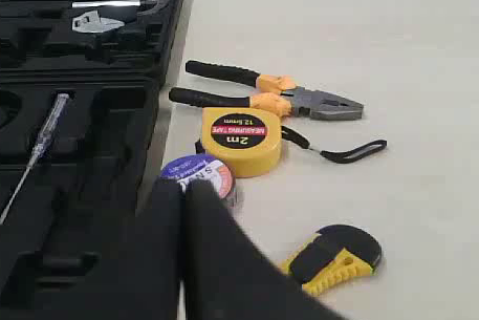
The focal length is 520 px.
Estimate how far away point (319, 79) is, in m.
0.44
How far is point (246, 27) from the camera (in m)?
0.53
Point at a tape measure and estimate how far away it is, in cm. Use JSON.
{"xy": [242, 136], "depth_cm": 36.7}
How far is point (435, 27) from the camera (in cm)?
48.9
